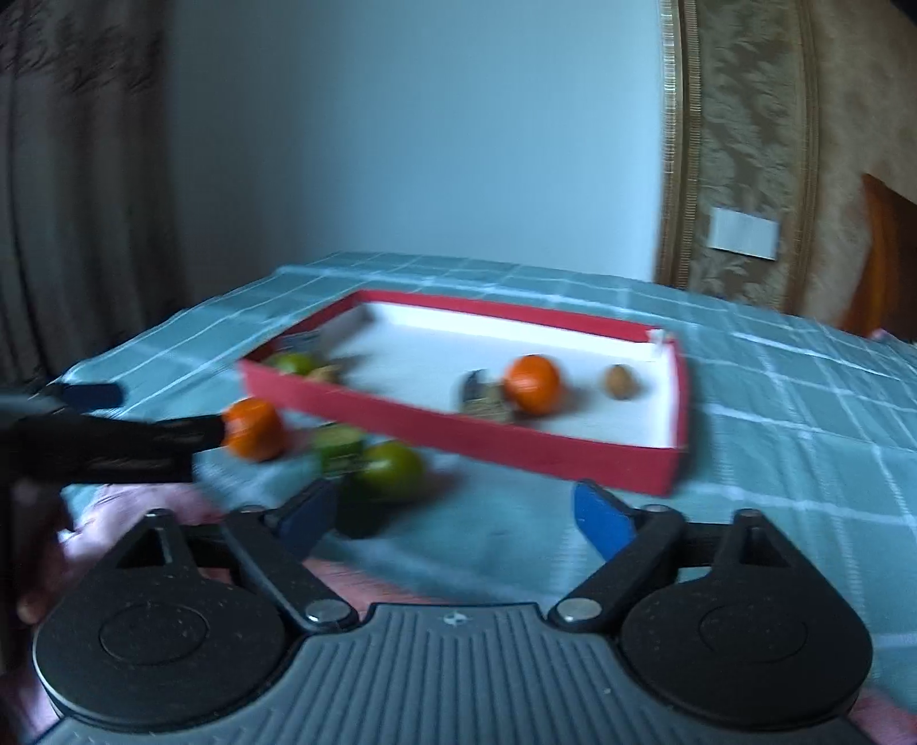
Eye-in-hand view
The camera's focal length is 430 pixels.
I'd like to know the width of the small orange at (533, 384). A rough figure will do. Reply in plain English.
The physical width of the small orange at (533, 384) comes out to 4 centimetres.

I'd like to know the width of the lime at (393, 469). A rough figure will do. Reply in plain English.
The physical width of the lime at (393, 469) comes out to 3 centimetres.

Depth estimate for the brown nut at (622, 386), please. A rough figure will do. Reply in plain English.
Looking through the camera, the brown nut at (622, 386) is about 31 centimetres away.

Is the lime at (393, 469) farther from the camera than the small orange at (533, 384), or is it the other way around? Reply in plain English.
Measured from the camera, the farther of the lime at (393, 469) and the small orange at (533, 384) is the small orange.

